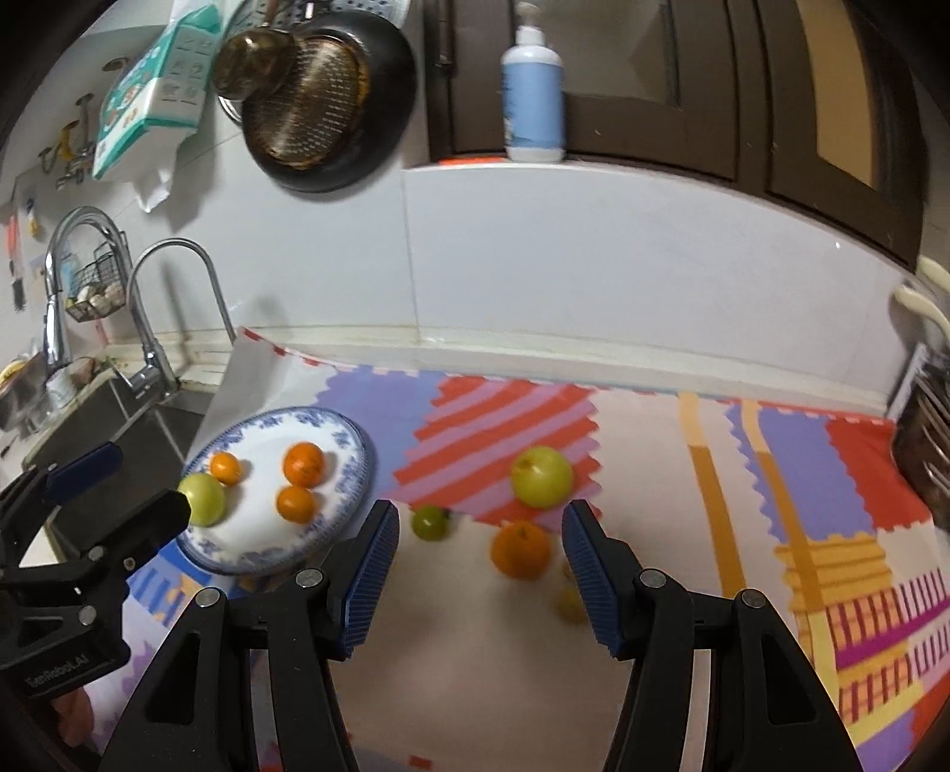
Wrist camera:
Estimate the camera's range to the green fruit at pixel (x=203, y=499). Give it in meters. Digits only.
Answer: 0.247
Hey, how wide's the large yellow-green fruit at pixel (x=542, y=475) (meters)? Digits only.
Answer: 0.049
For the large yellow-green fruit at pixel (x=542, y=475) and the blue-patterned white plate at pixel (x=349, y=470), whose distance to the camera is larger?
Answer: blue-patterned white plate
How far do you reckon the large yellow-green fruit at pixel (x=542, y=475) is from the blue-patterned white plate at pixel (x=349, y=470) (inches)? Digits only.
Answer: 6.8
